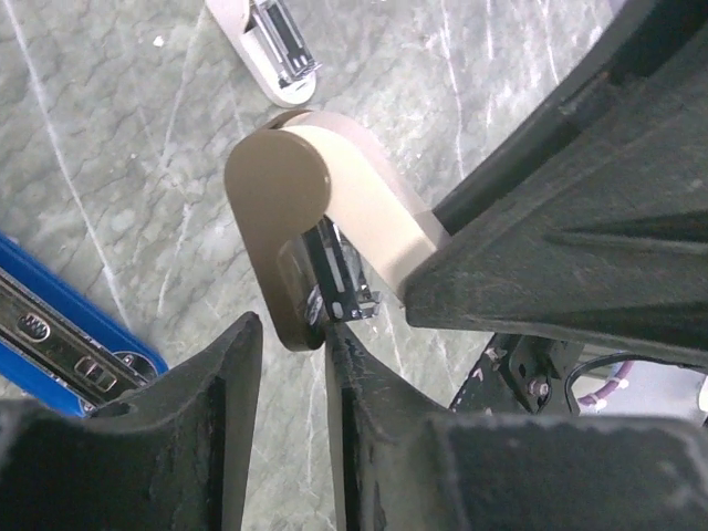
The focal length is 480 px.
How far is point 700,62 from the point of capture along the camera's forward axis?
81mm

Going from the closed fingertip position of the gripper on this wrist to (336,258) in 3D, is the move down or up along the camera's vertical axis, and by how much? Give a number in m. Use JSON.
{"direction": "up", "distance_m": 0.020}

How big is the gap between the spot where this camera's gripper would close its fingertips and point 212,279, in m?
0.068

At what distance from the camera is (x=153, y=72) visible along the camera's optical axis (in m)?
0.184

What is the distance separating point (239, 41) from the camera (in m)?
0.201

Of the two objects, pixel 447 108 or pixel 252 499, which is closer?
pixel 252 499

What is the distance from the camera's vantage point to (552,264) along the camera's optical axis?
10.1cm

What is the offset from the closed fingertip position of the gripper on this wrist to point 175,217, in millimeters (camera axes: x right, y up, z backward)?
(-54, 38, -42)

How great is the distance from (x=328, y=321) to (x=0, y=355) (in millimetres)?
110

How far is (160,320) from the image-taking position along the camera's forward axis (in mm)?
186

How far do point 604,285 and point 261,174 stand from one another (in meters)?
0.077

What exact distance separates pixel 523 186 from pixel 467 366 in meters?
0.230

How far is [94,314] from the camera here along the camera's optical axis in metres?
0.165

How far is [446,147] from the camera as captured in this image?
0.298 m

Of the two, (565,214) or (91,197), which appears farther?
(91,197)

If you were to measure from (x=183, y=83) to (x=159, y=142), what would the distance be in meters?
0.027

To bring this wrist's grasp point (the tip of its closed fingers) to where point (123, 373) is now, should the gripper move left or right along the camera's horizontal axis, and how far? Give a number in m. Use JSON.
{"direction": "left", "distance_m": 0.055}

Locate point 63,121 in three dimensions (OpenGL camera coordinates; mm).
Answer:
(-105, 52, -163)

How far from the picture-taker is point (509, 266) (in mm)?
103

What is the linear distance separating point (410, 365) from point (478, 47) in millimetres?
209

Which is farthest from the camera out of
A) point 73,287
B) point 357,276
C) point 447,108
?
point 447,108

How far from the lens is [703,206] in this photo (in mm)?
91

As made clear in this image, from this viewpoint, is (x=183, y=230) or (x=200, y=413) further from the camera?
(x=183, y=230)

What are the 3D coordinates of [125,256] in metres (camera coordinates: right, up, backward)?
(-0.088, 0.004, -0.177)

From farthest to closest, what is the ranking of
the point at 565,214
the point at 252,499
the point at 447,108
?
the point at 447,108, the point at 252,499, the point at 565,214

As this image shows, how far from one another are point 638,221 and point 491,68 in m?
0.267

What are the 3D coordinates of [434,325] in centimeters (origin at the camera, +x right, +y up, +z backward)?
(1.8, -1.4, -11.4)
